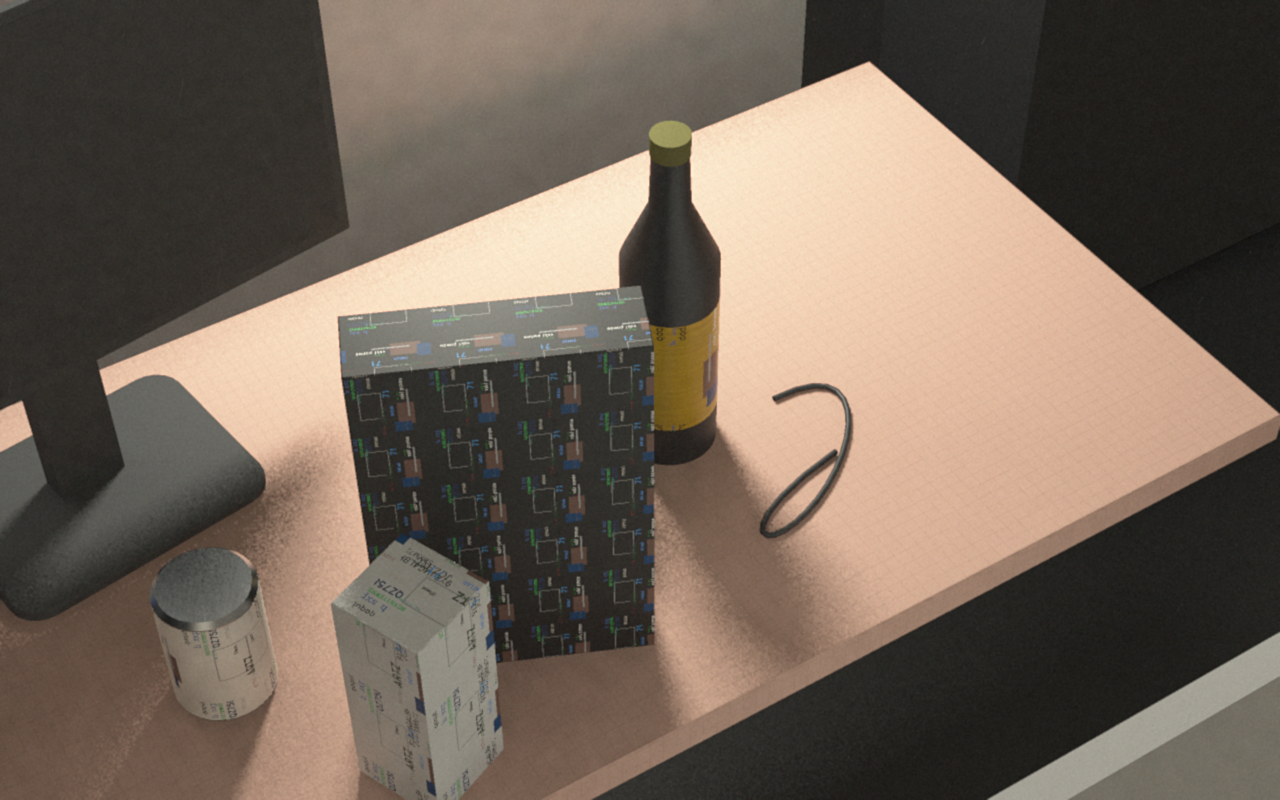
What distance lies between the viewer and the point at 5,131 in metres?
1.395

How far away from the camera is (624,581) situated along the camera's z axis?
1.491 metres

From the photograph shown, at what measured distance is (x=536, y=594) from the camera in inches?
58.58

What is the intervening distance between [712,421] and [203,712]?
0.452m

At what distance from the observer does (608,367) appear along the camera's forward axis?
1.338m

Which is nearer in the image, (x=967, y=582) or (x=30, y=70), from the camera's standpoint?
(x=30, y=70)

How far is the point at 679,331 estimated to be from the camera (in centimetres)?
156.9

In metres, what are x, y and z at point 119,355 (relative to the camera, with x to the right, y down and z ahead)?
(-0.470, -0.040, 1.918)

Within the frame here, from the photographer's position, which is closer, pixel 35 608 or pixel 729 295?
pixel 35 608

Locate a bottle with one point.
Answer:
[677, 298]

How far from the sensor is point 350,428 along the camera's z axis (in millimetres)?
1345

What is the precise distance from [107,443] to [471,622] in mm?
425

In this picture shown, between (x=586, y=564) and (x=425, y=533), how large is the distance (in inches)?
4.69

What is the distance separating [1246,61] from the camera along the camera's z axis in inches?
108.30

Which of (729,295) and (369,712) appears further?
(729,295)

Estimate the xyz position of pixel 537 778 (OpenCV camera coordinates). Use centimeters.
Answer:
(-7.1, 26.2, 146.8)

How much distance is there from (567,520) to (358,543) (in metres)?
0.247

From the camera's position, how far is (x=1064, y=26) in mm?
2495
